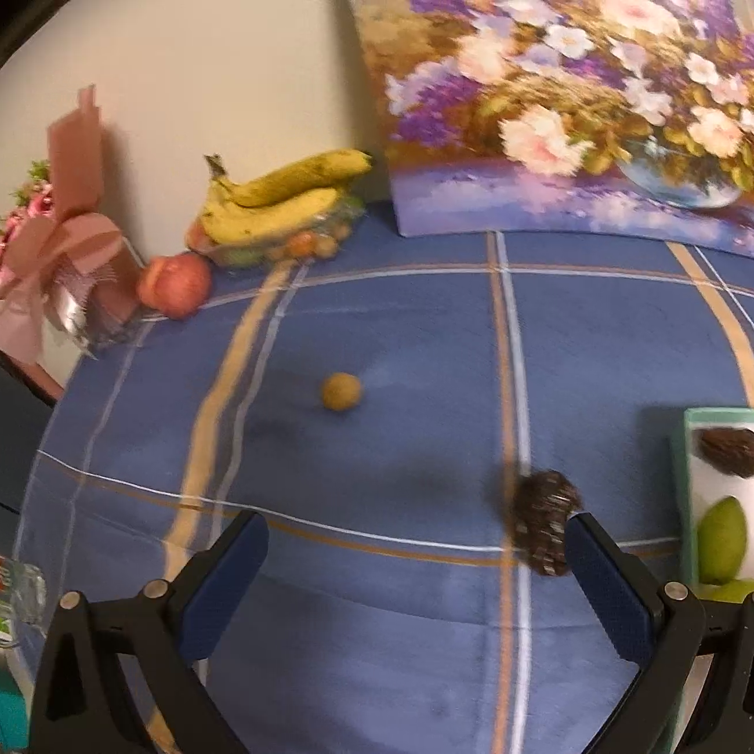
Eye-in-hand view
<question>If a detector's box slid from the painting at (653, 153) onto the small round fruit at (340, 391) by mistake, did it slide right or left?</question>
<answer>Left.</answer>
<question>Suppose I flip the picture like a mirror. Where does the small round fruit at (340, 391) land relative to the painting at (653, 153): right or left?</question>
<answer>Right.</answer>
<question>In pixel coordinates where y counts downward from the top row, which of the painting at (653, 153) or the small round fruit at (340, 391) has the larger y value?</question>
<answer>The small round fruit.</answer>
